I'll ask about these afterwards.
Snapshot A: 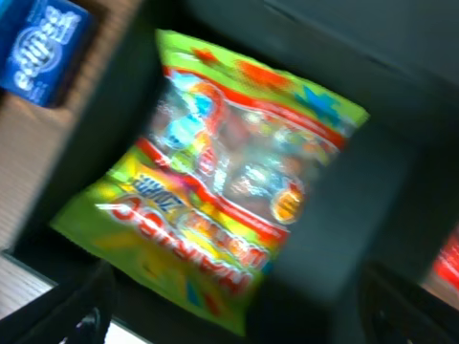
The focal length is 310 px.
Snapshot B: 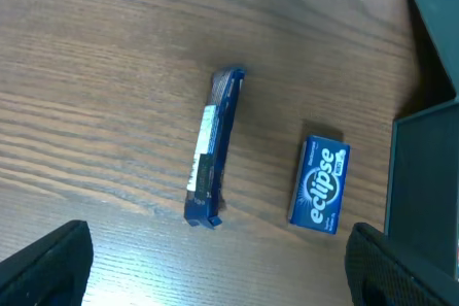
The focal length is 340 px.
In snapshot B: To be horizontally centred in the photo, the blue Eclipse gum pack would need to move left.
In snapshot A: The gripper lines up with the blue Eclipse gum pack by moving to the left.
